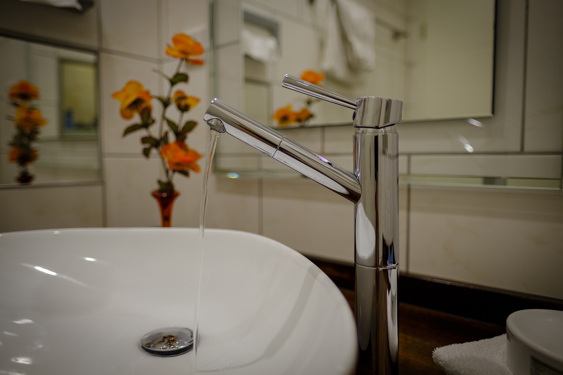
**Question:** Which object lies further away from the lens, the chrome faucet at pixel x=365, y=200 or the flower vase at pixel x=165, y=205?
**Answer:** flower vase

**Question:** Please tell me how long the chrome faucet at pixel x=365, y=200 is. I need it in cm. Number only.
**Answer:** 30.1

